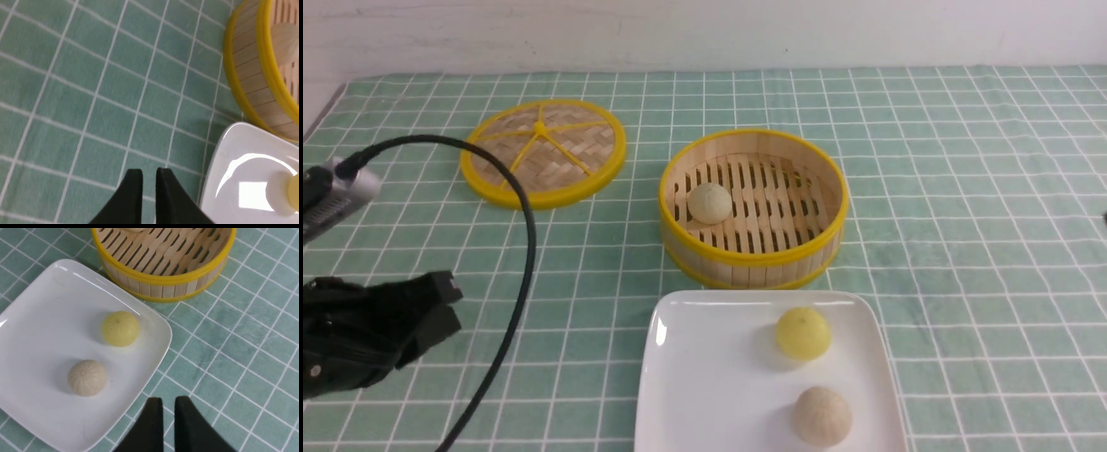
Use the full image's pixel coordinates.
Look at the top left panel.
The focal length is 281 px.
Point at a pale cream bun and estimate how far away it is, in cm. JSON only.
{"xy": [286, 43], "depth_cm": 34.8}
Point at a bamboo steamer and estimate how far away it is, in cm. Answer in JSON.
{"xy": [264, 61], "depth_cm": 32.1}
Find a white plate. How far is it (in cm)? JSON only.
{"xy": [234, 187], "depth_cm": 32.5}
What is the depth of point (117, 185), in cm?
27.1
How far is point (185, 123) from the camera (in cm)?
32.6
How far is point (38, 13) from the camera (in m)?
0.268
